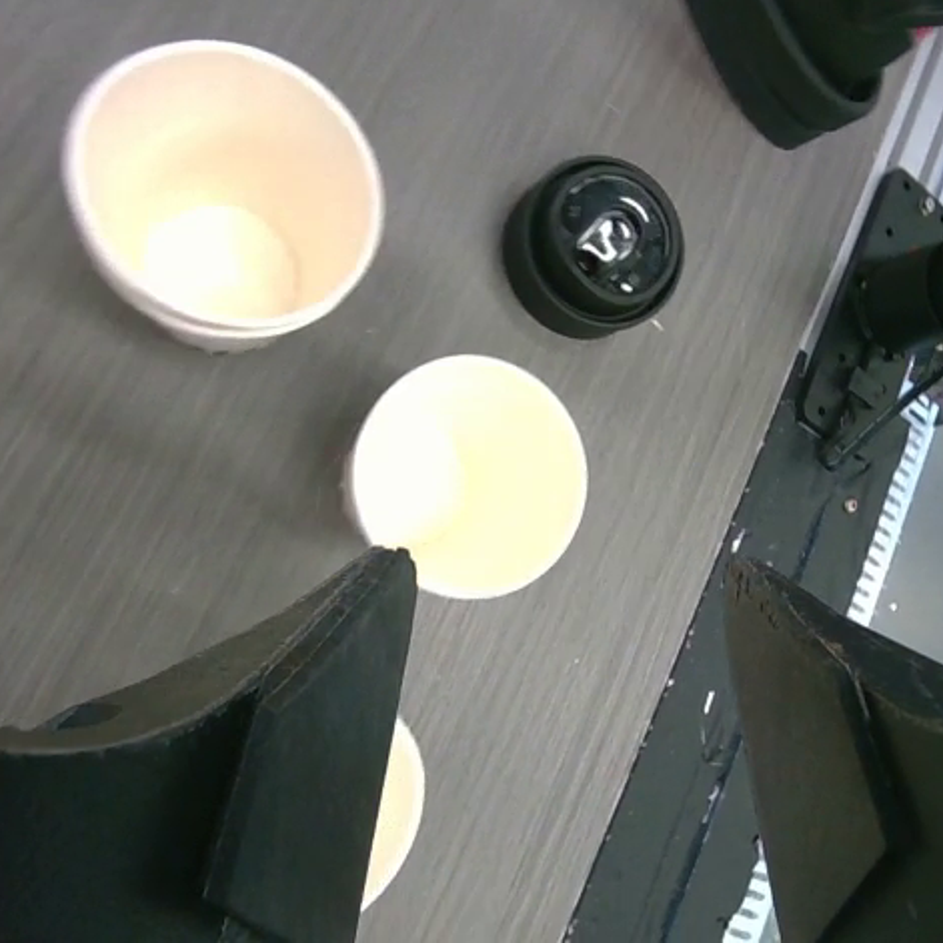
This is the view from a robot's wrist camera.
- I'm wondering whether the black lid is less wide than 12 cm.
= yes
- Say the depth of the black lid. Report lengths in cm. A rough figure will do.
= 38
